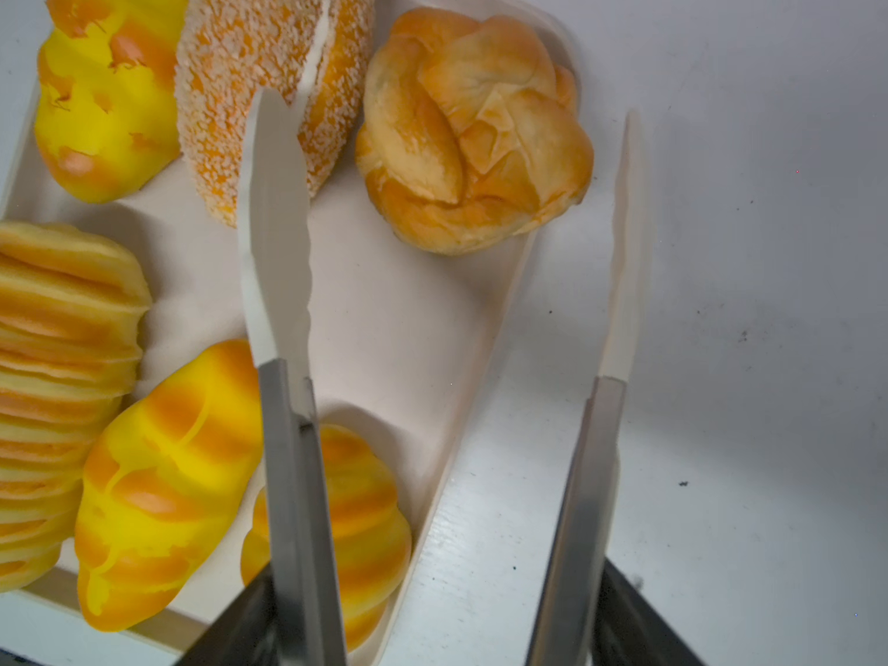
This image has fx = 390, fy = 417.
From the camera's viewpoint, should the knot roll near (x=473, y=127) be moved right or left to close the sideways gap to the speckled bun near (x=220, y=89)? left
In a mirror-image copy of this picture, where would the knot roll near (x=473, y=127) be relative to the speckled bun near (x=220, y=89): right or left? left
